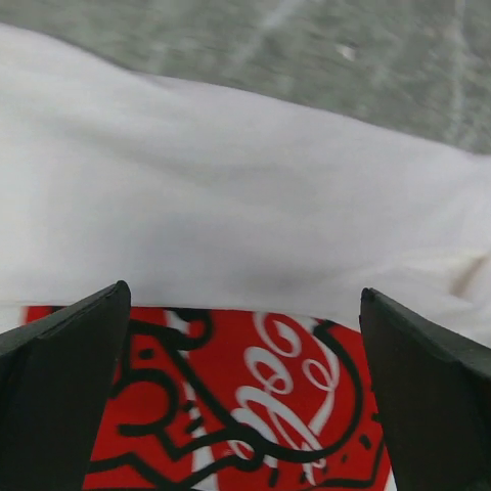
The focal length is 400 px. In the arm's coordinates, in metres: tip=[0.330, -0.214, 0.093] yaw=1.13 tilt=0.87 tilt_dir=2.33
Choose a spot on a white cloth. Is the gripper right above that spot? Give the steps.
White cloth: at (87, 174)
Spot straight below the gripper: (194, 268)
Gap right in the image ≈ -0.053 m
Gap up in the image ≈ 0.049 m
Image right, in the arm's axes = (cos(yaw), sin(yaw)) = (cos(1.13), sin(1.13)) = (0.427, 0.904)
Image up, in the arm's axes = (-sin(yaw), cos(yaw)) = (-0.904, 0.427)
Move = gap right · image right + gap up · image up = -0.053 · (0.427, 0.904) + 0.049 · (-0.904, 0.427) = (-0.067, -0.027) m
New position = tip + move = (0.330, -0.214) + (-0.067, -0.027) = (0.263, -0.241) m
Length of the move = √((-0.067)² + (-0.027)²) = 0.072 m
Lined up (within 0.02 m)? 0.072 ≥ 0.02, so no
